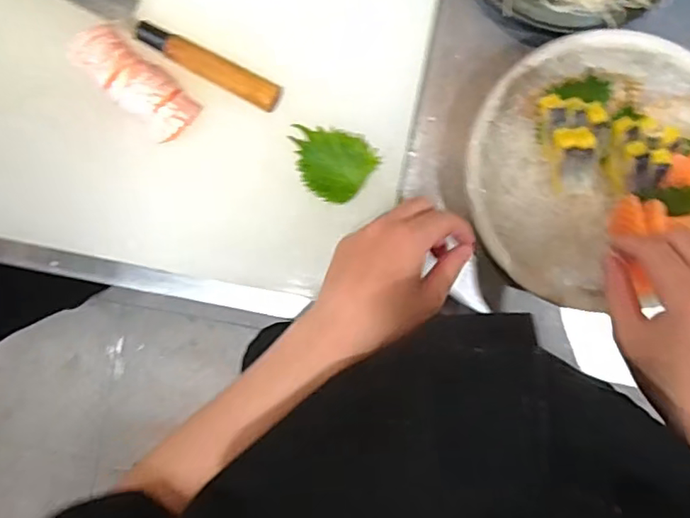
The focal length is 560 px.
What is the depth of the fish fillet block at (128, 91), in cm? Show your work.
Opposite edges: (80, 32), (186, 130)
True size ~ 12.2 cm
Size in the image = sqrt((186 - 80)**2 + (130 - 32)**2) = 144 px
Distance from the camera = focal length * true size / size in the image = 560 * 12.2 / 144 = 47.4 cm
